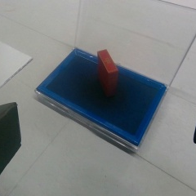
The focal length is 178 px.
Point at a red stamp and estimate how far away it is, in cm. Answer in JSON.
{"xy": [107, 72], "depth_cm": 17.1}
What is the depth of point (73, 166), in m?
0.179
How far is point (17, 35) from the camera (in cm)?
29.9
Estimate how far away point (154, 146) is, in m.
0.186
